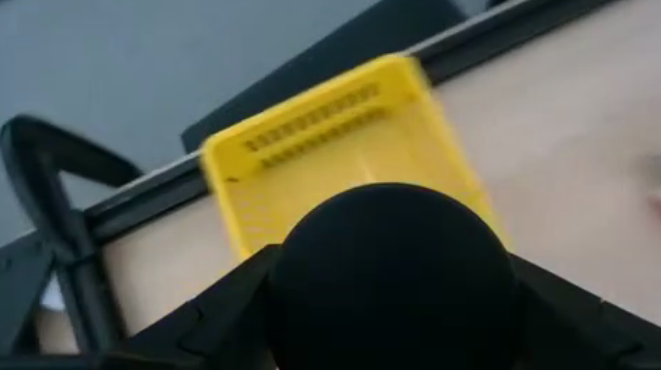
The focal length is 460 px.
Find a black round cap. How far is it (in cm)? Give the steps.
Location: (395, 310)
Edges: (269, 306), (515, 303)
Apparent size = √((515 − 269)² + (306 − 303)²) = 246 px
Physical size ≈ 4.5 cm
Depth = focal length × physical size ÷ apparent size = 460 × 4.5 ÷ 246 = 8.4 cm
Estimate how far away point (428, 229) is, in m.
0.083
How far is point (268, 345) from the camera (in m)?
0.085
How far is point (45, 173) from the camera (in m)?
0.263
